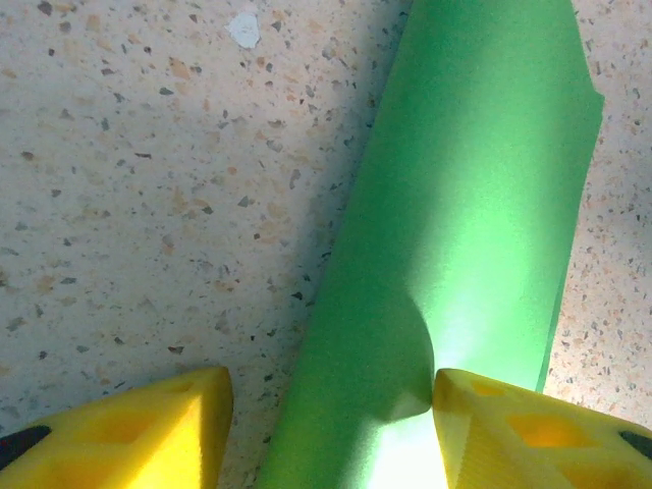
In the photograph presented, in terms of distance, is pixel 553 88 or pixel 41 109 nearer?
pixel 41 109

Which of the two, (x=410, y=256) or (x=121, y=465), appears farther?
(x=410, y=256)

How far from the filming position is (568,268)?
0.446 ft

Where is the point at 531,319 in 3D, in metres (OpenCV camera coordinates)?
(0.059, 0.022, 0.113)

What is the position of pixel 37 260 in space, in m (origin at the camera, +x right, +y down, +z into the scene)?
(-0.059, 0.003, 0.080)

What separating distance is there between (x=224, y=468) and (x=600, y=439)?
79 mm

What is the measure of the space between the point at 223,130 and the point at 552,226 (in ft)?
0.31

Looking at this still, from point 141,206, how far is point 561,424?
0.303ft

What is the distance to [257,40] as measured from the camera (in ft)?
0.31

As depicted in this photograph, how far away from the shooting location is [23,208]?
0.08 m

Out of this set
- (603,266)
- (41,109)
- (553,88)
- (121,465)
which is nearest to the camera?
(121,465)

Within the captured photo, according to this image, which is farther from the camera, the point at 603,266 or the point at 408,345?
the point at 603,266

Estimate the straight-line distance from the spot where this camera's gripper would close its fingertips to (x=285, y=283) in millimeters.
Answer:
27

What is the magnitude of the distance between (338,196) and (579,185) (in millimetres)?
79

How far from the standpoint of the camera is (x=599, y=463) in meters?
0.06

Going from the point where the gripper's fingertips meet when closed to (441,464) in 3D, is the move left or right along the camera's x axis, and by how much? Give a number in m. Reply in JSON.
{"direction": "right", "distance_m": 0.027}

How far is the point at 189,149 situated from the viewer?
9.0cm

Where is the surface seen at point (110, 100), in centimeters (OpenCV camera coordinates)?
(-4.6, -3.1, 8.4)

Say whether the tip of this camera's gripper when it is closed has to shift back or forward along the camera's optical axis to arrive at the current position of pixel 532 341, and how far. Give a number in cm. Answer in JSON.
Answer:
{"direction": "forward", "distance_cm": 2.3}

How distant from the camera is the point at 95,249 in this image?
0.08 metres

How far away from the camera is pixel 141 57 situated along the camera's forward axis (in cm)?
8.6

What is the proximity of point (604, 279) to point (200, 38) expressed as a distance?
6.02 inches

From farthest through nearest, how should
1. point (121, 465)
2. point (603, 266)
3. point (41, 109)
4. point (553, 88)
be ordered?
1. point (603, 266)
2. point (553, 88)
3. point (41, 109)
4. point (121, 465)

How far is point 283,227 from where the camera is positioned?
0.323 ft

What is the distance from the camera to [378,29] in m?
0.11

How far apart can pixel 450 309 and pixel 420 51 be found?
0.06 meters

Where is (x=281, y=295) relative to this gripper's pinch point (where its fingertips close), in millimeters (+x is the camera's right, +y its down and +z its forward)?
(-12, -21, 6)
